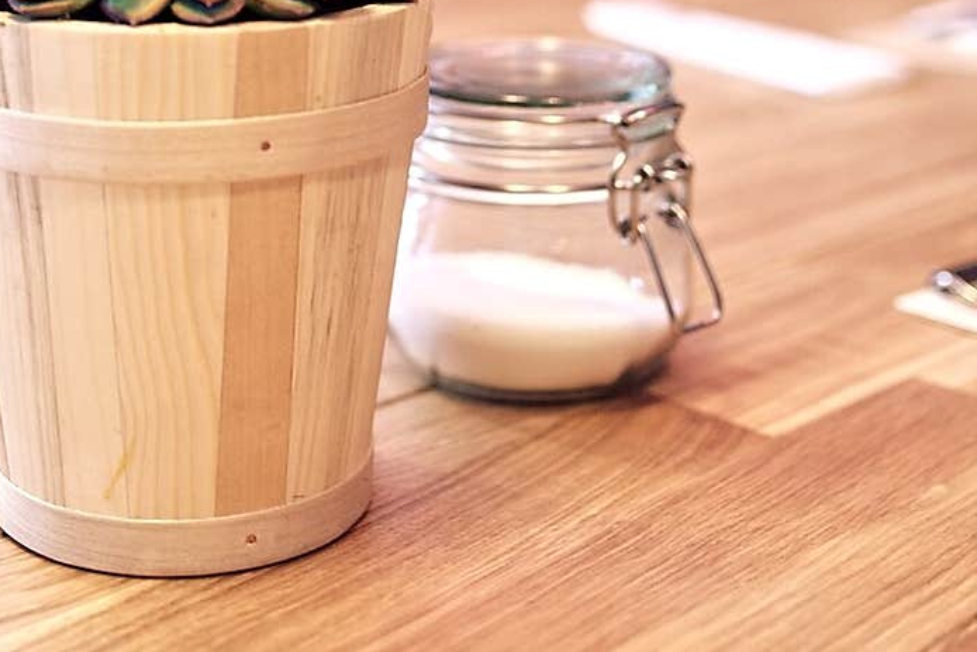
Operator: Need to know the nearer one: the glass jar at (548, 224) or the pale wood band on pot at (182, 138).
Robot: The pale wood band on pot is closer to the camera.
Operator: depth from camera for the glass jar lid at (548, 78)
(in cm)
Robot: Approximately 83.5 centimetres.
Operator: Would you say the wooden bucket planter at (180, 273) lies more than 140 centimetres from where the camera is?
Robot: no
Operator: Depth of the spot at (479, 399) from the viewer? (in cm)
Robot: The depth is 82.6 centimetres.
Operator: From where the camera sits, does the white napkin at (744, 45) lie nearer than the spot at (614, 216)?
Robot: no
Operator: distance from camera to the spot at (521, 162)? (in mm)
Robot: It's 806 millimetres away.
